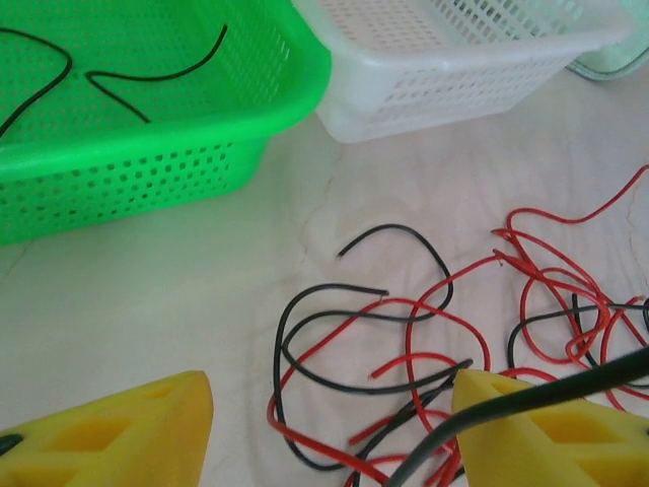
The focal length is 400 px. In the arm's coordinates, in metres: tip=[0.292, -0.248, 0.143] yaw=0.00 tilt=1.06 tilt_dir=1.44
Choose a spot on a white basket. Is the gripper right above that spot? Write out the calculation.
White basket: pixel (420, 63)
Where the gripper would land: (275, 454)
Error right in the picture: about 0.055 m
Error up in the picture: about 0.178 m
Picture right, in the arm's axes = (cos(yaw), sin(yaw)) = (cos(0.00), sin(0.00)) = (1.000, 0.000)
Picture up, in the arm's axes = (-sin(yaw), cos(yaw)) = (0.000, 1.000)
Move = error right * picture right + error up * picture up = 0.055 * (1.000, 0.000) + 0.178 * (0.000, 1.000) = (0.055, 0.178) m
Goal = tip + move = (0.292, -0.248) + (0.055, 0.178) = (0.347, -0.070) m
Length of the move = sqrt(0.055^2 + 0.178^2) = 0.186 m
Lined up (within 0.02 m)? 0.186 >= 0.02, so no
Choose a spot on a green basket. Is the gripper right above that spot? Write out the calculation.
Green basket: pixel (82, 162)
Where the gripper would land: (275, 454)
Error right in the picture: about -0.091 m
Error up in the picture: about 0.089 m
Picture right, in the arm's axes = (cos(yaw), sin(yaw)) = (cos(0.00), sin(0.00)) = (1.000, 0.000)
Picture up, in the arm's axes = (-sin(yaw), cos(yaw)) = (0.000, 1.000)
Move = error right * picture right + error up * picture up = -0.091 * (1.000, 0.000) + 0.089 * (0.000, 1.000) = (-0.091, 0.089) m
Goal = tip + move = (0.292, -0.248) + (-0.091, 0.089) = (0.201, -0.159) m
Length of the move = sqrt((-0.091)^2 + 0.089^2) = 0.127 m
Lined up (within 0.02 m)? 0.127 >= 0.02, so no
